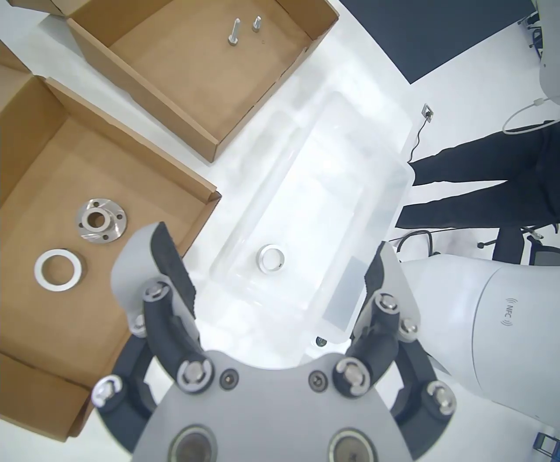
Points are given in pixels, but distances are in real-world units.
The direct distance between pixel <343, 245> and pixel <282, 44> works out to 375 millimetres.
In camera coordinates, pixel <343, 245> has a depth of 389 millimetres.
The real-world distance between pixel <270, 23> and pixel <301, 150> is approximately 229 millimetres.
The distance from the camera to pixel <282, 44> is 352 millimetres.
distance from pixel <412, 95> to pixel <271, 93> is roughly 397 millimetres
Of pixel <301, 150> and pixel <271, 93>, nearest the camera position is pixel <271, 93>.
For pixel <487, 254> versus pixel <412, 95>, closer to the camera is pixel <412, 95>.
